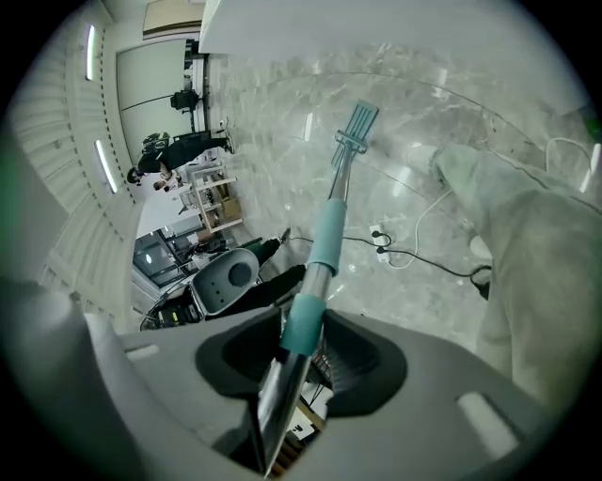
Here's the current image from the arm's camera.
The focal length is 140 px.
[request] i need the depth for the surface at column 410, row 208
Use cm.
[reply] 48.9 centimetres
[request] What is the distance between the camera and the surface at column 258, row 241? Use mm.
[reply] 2228 millimetres
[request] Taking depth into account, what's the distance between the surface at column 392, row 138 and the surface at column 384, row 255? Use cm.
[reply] 51.1 centimetres
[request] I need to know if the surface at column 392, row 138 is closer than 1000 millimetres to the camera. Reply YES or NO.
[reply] YES
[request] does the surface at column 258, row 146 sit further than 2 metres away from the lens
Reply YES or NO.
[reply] NO
